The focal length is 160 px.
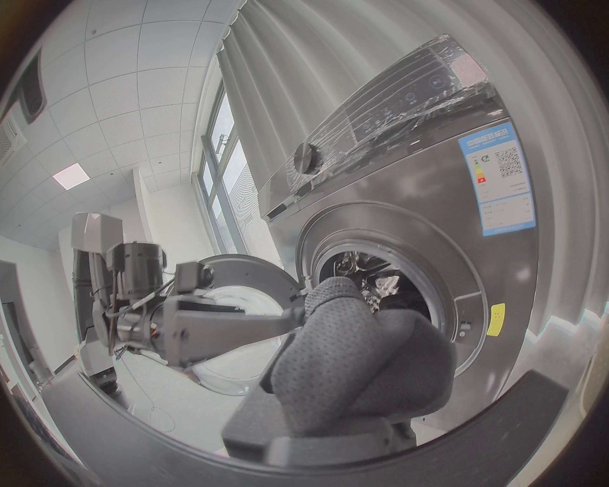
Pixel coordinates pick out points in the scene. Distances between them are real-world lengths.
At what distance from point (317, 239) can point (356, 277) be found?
37.0 centimetres

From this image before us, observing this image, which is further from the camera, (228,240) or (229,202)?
(228,240)

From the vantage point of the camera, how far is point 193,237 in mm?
3261

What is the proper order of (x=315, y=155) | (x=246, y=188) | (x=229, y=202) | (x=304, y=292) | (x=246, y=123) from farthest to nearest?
(x=229, y=202) > (x=246, y=188) > (x=246, y=123) > (x=304, y=292) > (x=315, y=155)

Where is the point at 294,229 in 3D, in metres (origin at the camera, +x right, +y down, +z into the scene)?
(-0.025, -0.034, 0.416)

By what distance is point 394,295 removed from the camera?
0.532 meters

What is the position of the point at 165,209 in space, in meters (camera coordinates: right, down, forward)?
(-3.109, -0.749, 2.955)

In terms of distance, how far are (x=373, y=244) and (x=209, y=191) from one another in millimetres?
3797

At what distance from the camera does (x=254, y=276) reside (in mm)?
419

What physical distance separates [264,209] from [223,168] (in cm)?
233.3

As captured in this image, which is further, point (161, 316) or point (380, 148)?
point (380, 148)

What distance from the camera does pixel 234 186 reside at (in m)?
2.252

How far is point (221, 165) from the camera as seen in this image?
2.250 m

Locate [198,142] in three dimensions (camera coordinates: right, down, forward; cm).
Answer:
(-194.8, -184.7, 240.9)

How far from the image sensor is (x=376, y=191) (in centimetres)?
21.7

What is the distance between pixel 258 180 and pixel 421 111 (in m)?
1.165

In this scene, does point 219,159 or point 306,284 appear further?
point 219,159

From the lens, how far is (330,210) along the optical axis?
30.0 cm

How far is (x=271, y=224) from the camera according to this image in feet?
1.631

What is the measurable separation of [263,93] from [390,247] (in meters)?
1.187

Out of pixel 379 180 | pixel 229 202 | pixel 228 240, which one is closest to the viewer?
pixel 379 180

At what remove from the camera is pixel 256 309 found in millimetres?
408

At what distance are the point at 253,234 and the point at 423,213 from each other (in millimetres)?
2347
